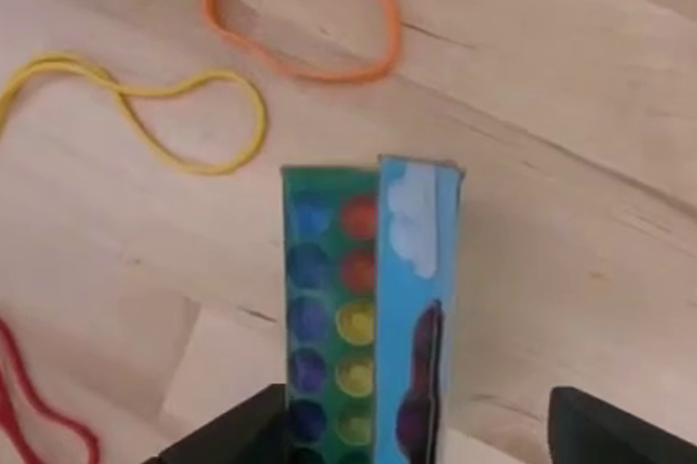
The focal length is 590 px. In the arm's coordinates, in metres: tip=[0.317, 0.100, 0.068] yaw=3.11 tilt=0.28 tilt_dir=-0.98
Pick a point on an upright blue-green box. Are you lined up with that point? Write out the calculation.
Upright blue-green box: at (354, 340)
Spot straight below the gripper: (433, 406)
Error right in the picture ≈ -0.010 m
Error up in the picture ≈ 0.015 m
Picture right, in the arm's axes = (cos(yaw), sin(yaw)) = (cos(3.11), sin(3.11)) = (-1.000, 0.032)
Picture up, in the arm's axes = (-sin(yaw), cos(yaw)) = (-0.032, -1.000)
Move = error right * picture right + error up * picture up = -0.010 * (-1.000, 0.032) + 0.015 * (-0.032, -1.000) = (0.010, -0.015) m
Target = tip + move = (0.317, 0.100) + (0.010, -0.015) = (0.327, 0.085) m
Distance to move = sqrt(0.010^2 + (-0.015)^2) = 0.018 m
Lined up (within 0.02 m)? 0.018 < 0.02, so yes
